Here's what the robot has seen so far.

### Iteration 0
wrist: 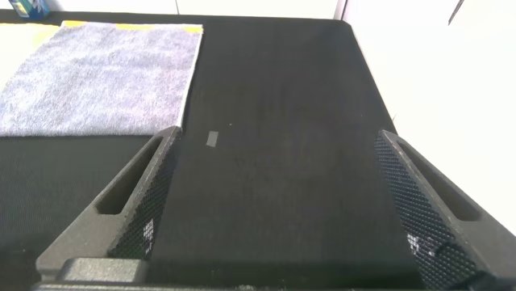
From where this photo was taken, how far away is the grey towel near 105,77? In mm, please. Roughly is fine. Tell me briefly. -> Approximately 476 millimeters.
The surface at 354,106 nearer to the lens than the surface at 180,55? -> Yep.
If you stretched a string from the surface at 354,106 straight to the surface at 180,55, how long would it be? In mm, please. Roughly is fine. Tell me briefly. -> About 356 millimeters, straight-line.
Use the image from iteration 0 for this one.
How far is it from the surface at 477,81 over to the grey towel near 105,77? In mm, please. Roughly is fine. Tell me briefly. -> Roughly 560 millimeters.
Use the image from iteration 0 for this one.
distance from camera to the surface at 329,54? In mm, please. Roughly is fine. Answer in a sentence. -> The camera is 571 millimeters from the surface at 329,54.

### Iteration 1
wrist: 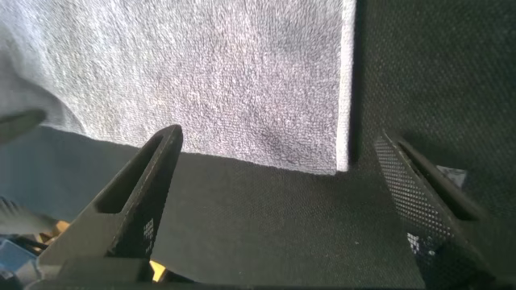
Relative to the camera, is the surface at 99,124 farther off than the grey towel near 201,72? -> Yep.
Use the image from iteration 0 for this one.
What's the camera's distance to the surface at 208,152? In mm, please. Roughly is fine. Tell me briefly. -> Looks like 382 millimeters.
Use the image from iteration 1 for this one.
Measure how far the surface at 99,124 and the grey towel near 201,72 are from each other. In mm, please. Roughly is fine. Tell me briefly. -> ~132 millimeters
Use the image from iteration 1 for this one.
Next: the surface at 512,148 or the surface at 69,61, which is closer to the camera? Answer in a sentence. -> The nearer one is the surface at 512,148.
